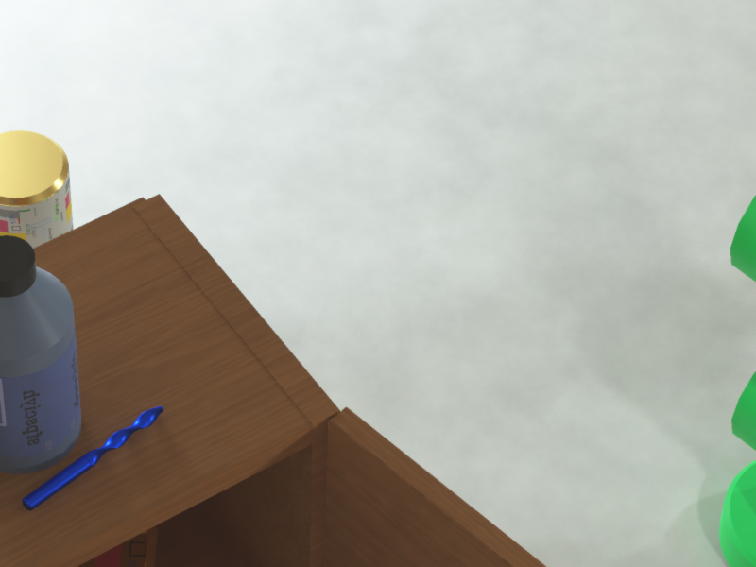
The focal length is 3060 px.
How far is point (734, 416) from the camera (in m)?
2.05
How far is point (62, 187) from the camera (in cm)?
222.0
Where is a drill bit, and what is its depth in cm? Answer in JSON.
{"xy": [87, 461], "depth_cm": 162.2}
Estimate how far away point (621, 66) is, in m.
2.46
